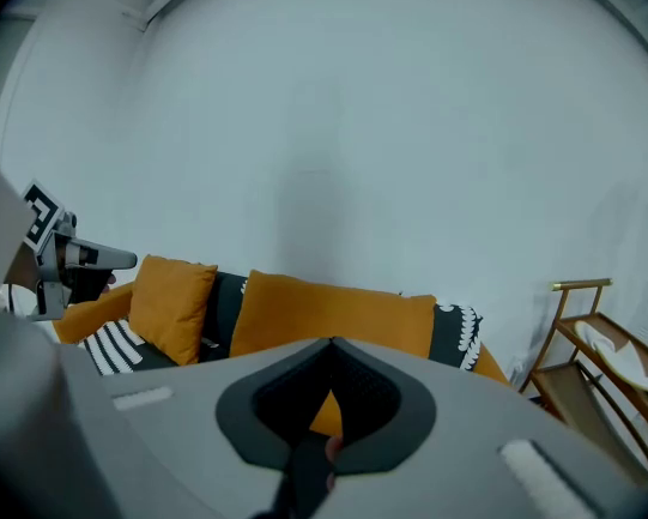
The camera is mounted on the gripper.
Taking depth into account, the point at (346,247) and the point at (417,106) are 46.1cm apart.
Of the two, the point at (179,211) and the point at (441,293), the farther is the point at (179,211).
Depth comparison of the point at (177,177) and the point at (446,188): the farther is the point at (177,177).
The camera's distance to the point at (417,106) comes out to 36.7cm.
